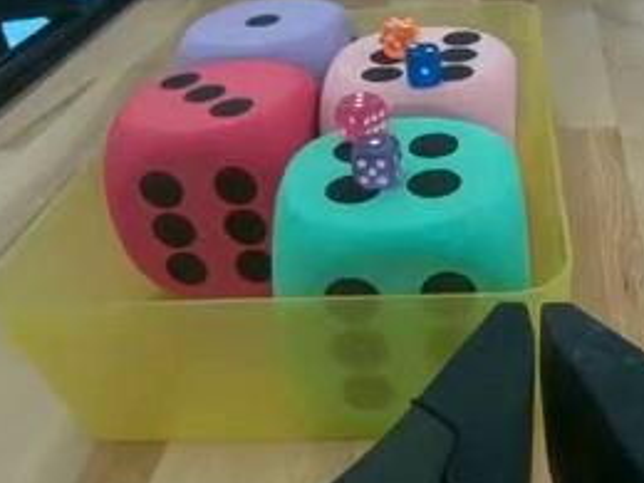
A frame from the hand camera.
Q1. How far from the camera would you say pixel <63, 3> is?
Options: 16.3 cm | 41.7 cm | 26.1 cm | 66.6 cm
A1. 66.6 cm

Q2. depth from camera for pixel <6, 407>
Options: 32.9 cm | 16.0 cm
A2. 32.9 cm

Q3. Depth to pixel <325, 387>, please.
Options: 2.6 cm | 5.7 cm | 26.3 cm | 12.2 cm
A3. 26.3 cm

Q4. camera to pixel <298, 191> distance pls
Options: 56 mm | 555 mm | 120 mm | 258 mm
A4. 258 mm

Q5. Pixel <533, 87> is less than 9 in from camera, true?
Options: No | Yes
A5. No

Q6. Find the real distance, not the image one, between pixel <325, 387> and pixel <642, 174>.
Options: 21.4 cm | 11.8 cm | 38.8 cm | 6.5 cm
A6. 21.4 cm

